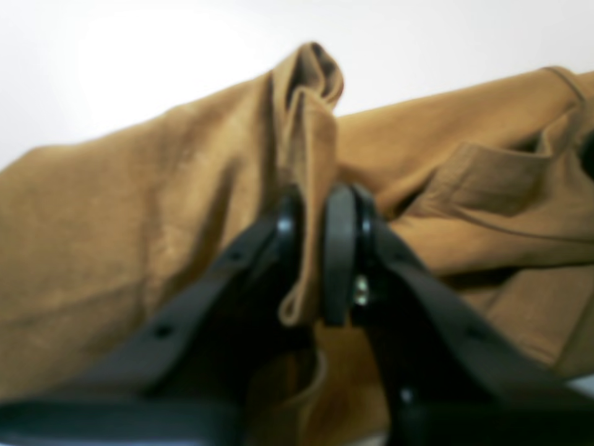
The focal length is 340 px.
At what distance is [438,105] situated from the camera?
0.155m

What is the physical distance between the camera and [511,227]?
0.483 feet

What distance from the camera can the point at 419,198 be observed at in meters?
0.148

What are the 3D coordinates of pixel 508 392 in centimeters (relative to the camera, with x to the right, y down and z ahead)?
(3.2, 2.5, 4.8)

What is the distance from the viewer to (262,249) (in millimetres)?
92

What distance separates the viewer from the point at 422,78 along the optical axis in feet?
0.590

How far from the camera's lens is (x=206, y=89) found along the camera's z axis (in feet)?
0.581

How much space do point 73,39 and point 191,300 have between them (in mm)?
180

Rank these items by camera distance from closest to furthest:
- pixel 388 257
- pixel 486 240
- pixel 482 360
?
pixel 482 360 → pixel 388 257 → pixel 486 240

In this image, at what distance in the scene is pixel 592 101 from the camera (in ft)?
0.535

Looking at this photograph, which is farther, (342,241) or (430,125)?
(430,125)

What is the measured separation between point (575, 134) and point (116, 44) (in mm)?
236

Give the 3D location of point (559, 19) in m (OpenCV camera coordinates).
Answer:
(0.147, -0.114, 0.178)

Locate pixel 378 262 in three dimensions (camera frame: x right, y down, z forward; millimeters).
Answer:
(21, 10, 86)

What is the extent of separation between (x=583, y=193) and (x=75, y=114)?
255 mm

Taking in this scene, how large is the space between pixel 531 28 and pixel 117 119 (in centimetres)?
22.9

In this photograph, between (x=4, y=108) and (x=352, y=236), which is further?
(x=4, y=108)

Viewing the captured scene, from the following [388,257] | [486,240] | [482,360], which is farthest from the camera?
[486,240]

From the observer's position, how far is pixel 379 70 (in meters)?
0.180

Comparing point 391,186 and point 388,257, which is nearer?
point 388,257

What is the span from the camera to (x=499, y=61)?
17.8 cm

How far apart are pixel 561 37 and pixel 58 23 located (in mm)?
271

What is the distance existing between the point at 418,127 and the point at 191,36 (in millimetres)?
125
